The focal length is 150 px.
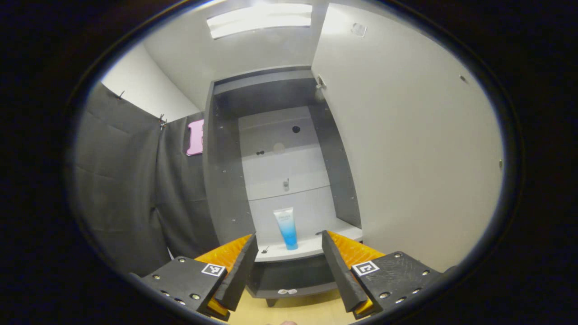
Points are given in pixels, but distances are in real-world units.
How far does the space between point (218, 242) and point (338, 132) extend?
41.31 inches

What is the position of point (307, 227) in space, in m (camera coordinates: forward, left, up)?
(0.573, -0.086, -0.317)

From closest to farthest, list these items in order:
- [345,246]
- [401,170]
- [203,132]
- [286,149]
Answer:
[345,246]
[401,170]
[203,132]
[286,149]

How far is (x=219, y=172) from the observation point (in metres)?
0.39

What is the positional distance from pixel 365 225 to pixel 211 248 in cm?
103.6

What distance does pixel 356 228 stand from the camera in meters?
0.38

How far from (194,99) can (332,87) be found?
2879 millimetres

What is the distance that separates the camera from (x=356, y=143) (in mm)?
306

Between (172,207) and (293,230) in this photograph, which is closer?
(293,230)

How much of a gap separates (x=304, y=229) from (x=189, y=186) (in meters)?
0.87

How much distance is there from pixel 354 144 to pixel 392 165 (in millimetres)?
132

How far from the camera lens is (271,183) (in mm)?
630

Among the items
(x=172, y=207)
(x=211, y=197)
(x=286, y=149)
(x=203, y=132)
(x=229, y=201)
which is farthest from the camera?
(x=172, y=207)

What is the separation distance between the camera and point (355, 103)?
0.26 m

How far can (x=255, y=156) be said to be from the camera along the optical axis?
2.186ft

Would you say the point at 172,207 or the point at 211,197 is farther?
the point at 172,207

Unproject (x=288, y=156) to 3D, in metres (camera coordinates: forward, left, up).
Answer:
(0.665, -0.003, 0.038)

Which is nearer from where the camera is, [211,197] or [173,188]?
[211,197]

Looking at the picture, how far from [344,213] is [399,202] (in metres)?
0.33

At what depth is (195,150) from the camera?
972 millimetres

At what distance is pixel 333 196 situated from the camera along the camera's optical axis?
58.9 cm

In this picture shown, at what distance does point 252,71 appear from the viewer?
41.5 cm

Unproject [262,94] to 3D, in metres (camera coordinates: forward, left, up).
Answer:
(0.511, 0.102, 0.316)
